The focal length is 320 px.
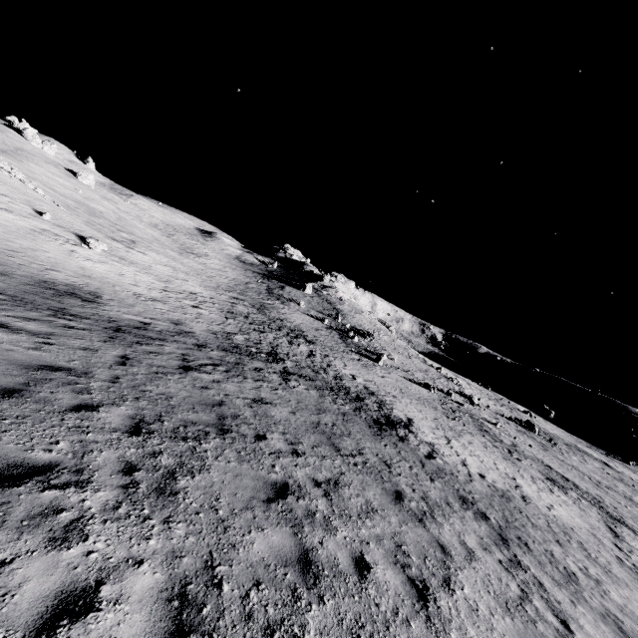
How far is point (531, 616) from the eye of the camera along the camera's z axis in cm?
633

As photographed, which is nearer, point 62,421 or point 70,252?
point 62,421

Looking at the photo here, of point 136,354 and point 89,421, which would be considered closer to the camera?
point 89,421

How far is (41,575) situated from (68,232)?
30161 millimetres

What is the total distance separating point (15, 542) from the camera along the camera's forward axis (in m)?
3.16

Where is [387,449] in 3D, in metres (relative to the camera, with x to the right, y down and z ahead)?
(2.80, 5.34, 13.10)

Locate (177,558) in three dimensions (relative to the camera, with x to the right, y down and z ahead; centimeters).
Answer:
(-172, 292, 388)

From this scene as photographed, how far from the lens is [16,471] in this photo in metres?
3.99

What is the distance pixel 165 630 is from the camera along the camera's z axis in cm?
304

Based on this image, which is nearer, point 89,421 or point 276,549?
point 276,549

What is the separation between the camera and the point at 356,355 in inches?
1708

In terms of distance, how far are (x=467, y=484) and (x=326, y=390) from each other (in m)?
8.93

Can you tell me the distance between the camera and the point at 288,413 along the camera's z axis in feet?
39.3

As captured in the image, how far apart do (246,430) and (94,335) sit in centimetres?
674

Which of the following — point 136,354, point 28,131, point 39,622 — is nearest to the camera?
point 39,622

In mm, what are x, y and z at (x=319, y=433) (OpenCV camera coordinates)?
(18, 4031, 11266)

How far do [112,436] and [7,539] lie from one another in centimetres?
263

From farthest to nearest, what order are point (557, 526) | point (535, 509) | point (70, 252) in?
point (70, 252) > point (535, 509) > point (557, 526)

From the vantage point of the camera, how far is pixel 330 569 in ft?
16.0

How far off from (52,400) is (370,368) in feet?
113

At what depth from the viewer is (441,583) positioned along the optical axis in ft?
19.2

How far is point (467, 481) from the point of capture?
1397 cm

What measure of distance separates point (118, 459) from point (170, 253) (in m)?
54.5
